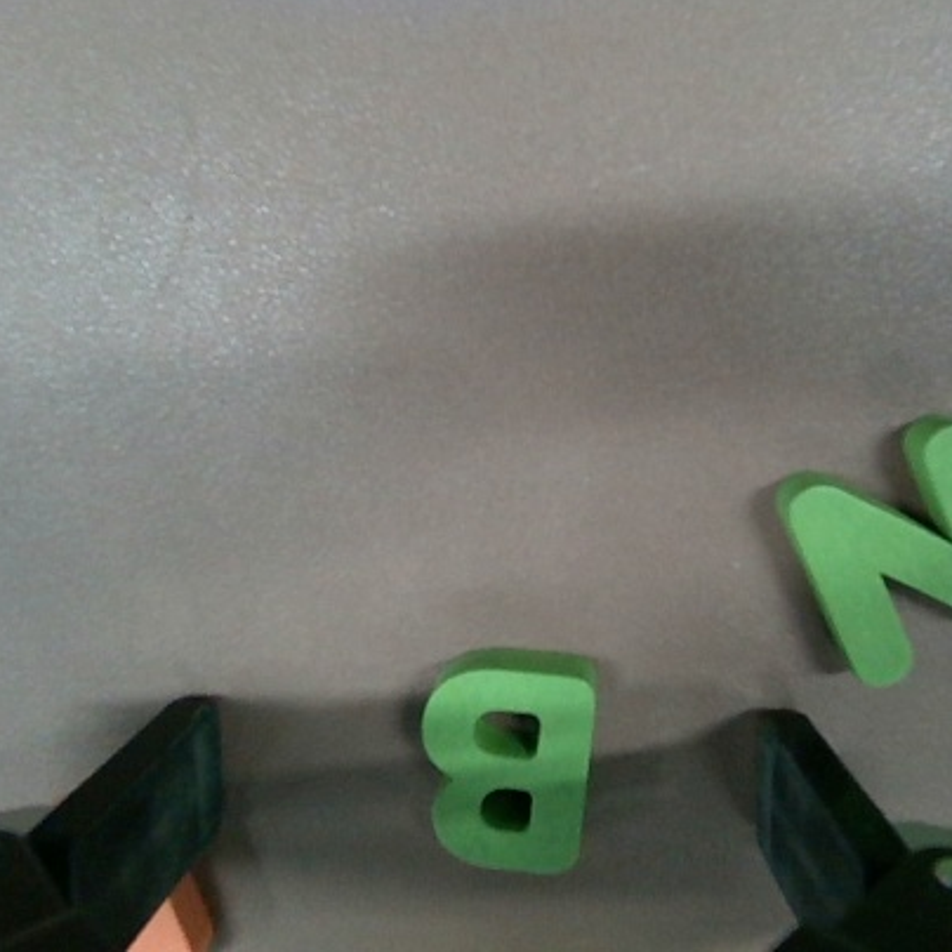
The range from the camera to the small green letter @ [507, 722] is 14 cm.
